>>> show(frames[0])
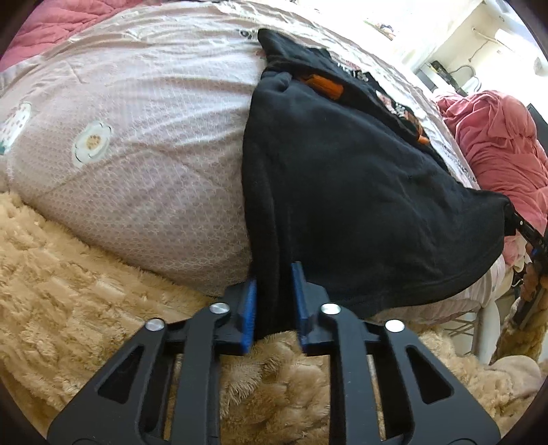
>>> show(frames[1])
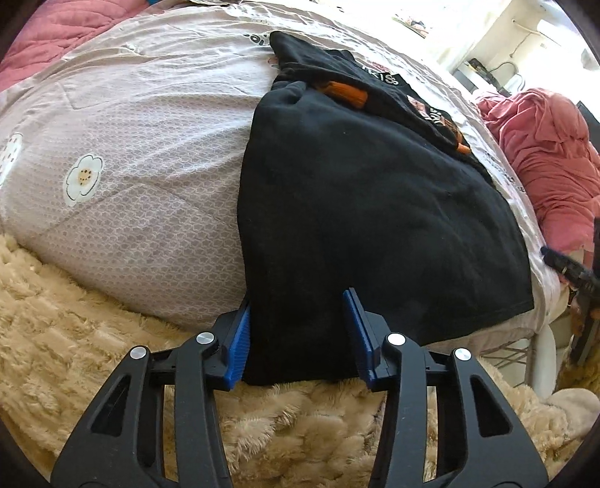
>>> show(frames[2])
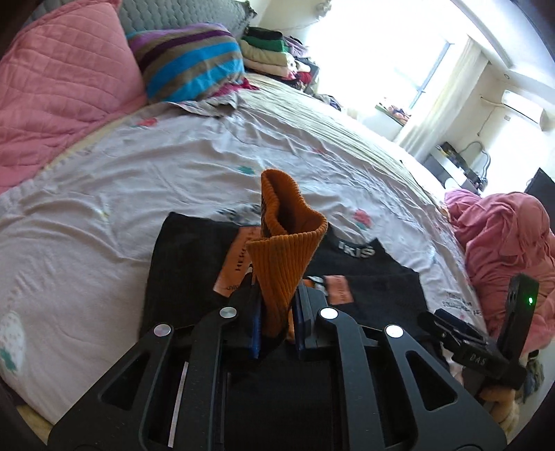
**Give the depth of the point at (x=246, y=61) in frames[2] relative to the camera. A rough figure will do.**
139 cm

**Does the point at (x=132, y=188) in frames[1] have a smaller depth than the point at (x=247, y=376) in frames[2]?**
yes

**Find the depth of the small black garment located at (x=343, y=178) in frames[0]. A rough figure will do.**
15 cm

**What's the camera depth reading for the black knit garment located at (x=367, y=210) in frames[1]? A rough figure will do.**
14 cm

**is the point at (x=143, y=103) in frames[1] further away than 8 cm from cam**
yes

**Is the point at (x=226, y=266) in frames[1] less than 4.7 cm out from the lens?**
no

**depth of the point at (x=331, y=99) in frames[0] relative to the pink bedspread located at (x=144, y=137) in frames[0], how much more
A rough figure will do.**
11 cm

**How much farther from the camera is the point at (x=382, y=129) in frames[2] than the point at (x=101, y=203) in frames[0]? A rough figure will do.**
239 cm

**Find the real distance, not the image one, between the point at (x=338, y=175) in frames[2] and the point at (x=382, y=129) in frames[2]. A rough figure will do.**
256 cm

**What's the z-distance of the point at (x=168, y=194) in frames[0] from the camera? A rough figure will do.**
11 cm

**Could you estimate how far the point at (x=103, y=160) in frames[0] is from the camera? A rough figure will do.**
10 cm

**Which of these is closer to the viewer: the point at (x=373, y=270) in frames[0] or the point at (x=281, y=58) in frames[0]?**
the point at (x=373, y=270) in frames[0]

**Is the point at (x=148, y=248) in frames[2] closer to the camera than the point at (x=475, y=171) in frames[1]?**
yes

